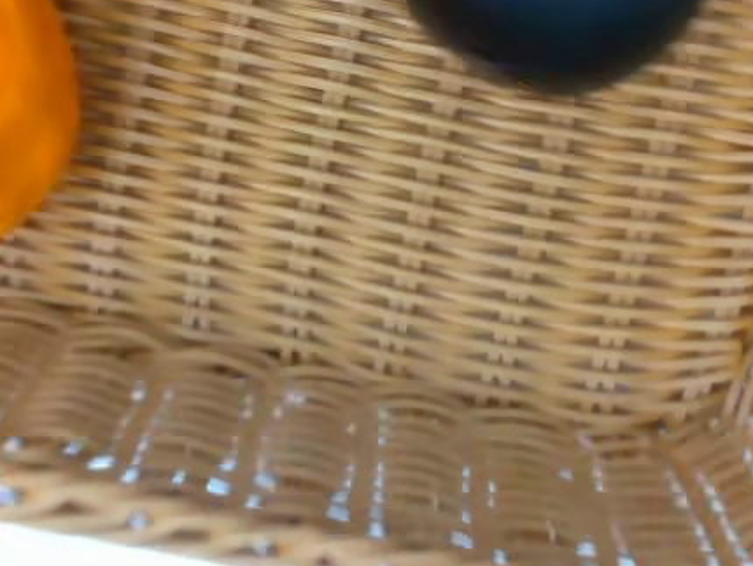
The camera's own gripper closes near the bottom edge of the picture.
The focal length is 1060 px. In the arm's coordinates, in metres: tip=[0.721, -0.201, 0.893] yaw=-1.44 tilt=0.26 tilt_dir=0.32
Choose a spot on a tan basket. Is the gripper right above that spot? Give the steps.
Tan basket: at (368, 318)
Going straight down, the gripper lands at: (373, 337)
Offset right in the image ≈ -0.001 m
Offset up in the image ≈ 0.005 m
Image right, in the arm's axes = (cos(yaw), sin(yaw)) = (cos(-1.44), sin(-1.44)) = (0.130, -0.991)
Image up, in the arm's axes = (-sin(yaw), cos(yaw)) = (0.991, 0.130)
Move = offset right × image right + offset up × image up = -0.001 × (0.130, -0.991) + 0.005 × (0.991, 0.130) = (0.005, 0.002) m
Goal = tip + move = (0.721, -0.201) + (0.005, 0.002) = (0.726, -0.199) m
Distance to move = √(0.005² + 0.002²) = 0.005 m
Lined up (within 0.02 m)? 0.005 < 0.02, so yes
